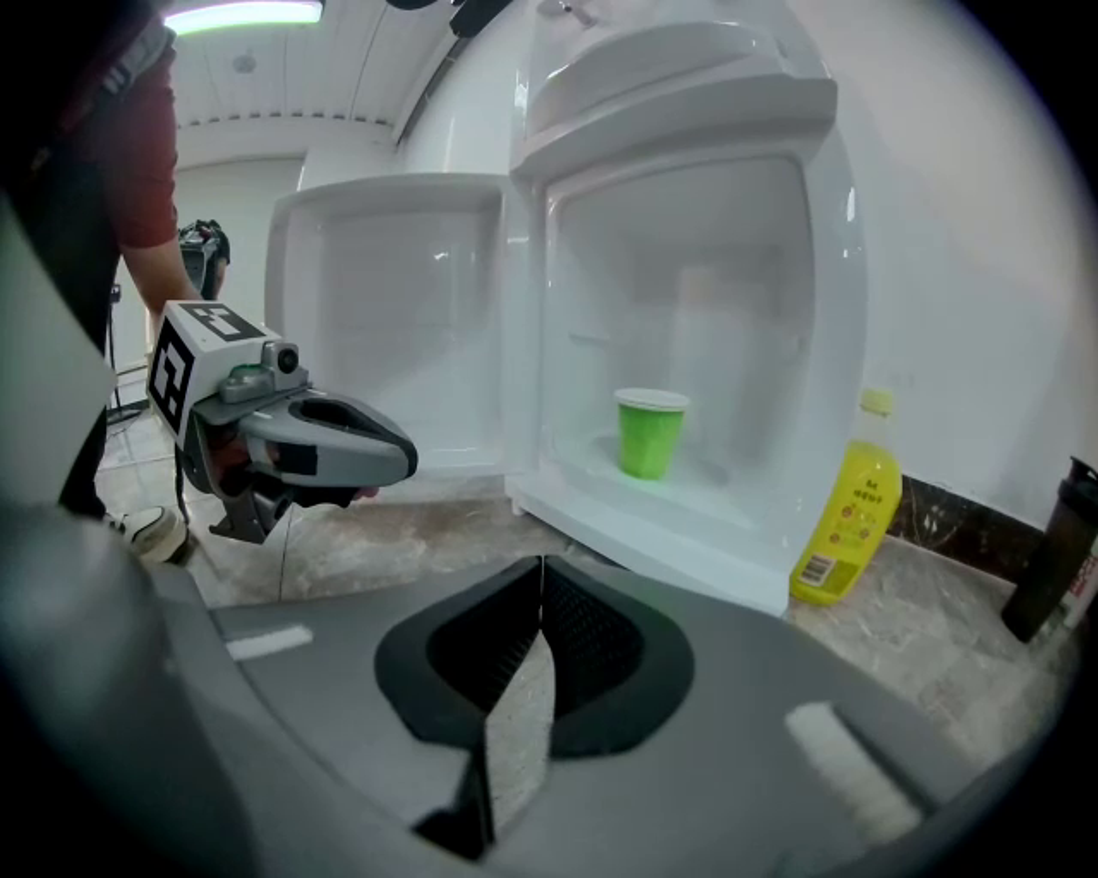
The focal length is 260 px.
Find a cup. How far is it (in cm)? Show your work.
Position in the image: (651, 434)
Opposite edges: (620, 433), (678, 433)
Apparent size = 678 - 620 = 58 px
Actual size: about 5.6 cm
Depth = focal length * actual size / apparent size = 260 * 5.6 / 58 = 25.1 cm
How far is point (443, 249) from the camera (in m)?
0.255
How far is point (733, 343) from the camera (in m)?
0.269
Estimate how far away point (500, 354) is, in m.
0.280
